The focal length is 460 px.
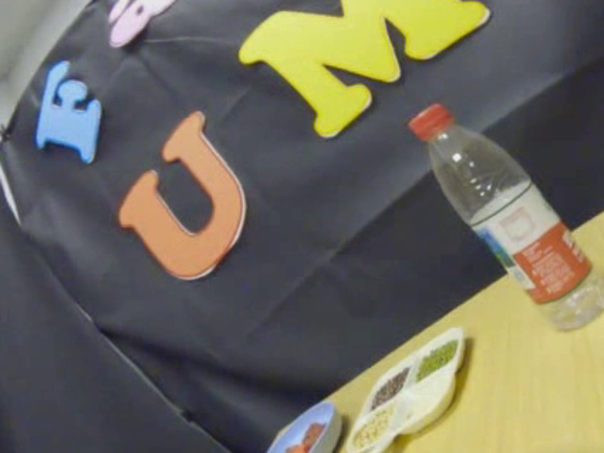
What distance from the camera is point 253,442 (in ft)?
3.143

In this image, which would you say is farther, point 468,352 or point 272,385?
point 272,385

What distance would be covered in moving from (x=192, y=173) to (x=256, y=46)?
302 mm

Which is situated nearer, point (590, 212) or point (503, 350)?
point (503, 350)

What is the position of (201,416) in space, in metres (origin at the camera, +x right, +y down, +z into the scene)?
(-0.272, 0.460, 0.972)

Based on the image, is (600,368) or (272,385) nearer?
(600,368)

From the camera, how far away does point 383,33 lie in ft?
2.343

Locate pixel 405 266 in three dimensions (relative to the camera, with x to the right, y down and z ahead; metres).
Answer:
(0.176, 0.078, 0.758)

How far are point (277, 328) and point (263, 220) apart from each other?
237 mm

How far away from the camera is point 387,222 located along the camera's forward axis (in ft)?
2.486

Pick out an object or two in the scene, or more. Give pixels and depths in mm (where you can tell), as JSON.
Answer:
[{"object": "divided condiment dish", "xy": [411, 391], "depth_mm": 438}, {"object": "plastic water bottle", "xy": [515, 220]}]

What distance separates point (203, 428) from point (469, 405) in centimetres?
79.3

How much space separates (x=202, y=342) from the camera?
953 mm

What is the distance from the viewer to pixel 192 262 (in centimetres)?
95.0

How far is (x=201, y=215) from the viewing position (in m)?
0.926

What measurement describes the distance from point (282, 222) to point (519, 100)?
1.514 feet

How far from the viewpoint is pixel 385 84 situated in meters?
0.728

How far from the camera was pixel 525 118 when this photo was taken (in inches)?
24.73
